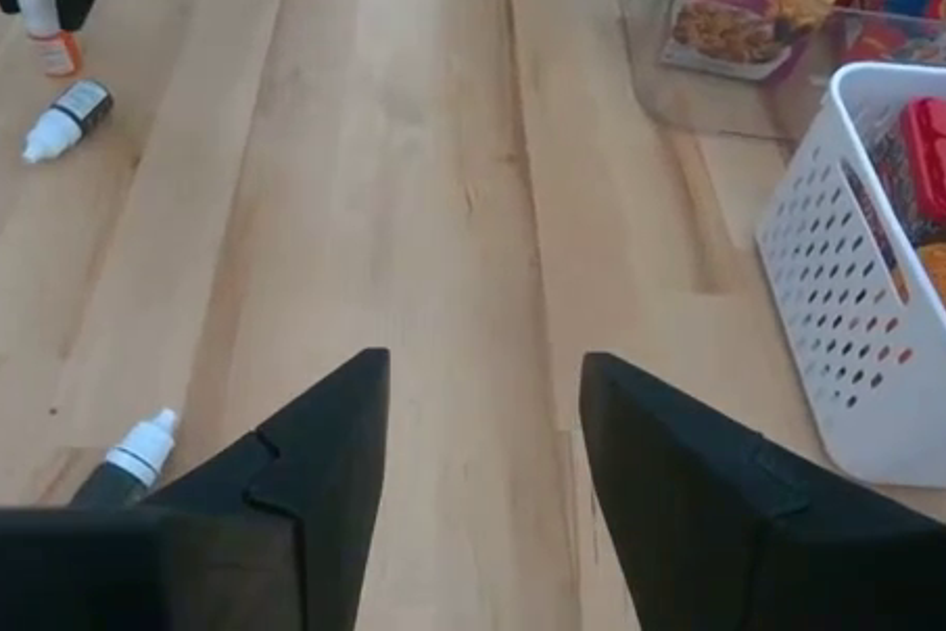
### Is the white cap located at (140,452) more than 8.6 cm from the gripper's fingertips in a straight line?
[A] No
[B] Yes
B

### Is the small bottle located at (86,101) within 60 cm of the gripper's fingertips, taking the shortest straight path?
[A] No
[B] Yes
B

